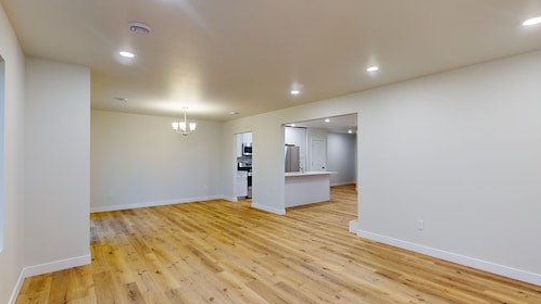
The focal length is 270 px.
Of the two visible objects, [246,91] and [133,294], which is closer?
[133,294]

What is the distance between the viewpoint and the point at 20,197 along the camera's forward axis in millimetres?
2820

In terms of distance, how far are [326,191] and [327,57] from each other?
558 cm

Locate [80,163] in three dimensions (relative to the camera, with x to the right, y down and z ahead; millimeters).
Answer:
(-2326, 142, 3371)

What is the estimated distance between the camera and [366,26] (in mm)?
2330

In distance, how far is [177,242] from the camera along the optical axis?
424 cm

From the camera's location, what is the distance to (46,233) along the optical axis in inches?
125

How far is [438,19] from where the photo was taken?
2.19 m

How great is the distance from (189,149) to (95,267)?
4.74 metres

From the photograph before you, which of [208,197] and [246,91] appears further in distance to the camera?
[208,197]

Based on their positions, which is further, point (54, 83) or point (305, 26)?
point (54, 83)

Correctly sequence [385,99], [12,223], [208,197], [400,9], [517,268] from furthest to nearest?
1. [208,197]
2. [385,99]
3. [517,268]
4. [12,223]
5. [400,9]

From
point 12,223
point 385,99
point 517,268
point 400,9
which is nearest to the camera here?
point 400,9

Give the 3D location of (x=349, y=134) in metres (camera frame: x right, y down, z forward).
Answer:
(3.56, -0.80, 12.09)

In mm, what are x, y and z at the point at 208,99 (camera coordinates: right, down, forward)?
(-1185, -1004, 5196)

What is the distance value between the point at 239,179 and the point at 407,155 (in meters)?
5.43

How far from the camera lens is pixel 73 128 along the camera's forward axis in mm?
3313

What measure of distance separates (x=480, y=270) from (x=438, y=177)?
3.87 ft

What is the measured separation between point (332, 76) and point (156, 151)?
5.35m

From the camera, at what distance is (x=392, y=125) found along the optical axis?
4.09 metres

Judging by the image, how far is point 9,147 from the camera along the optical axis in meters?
2.32

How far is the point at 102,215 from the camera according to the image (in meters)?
6.15

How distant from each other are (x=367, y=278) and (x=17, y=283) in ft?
11.8
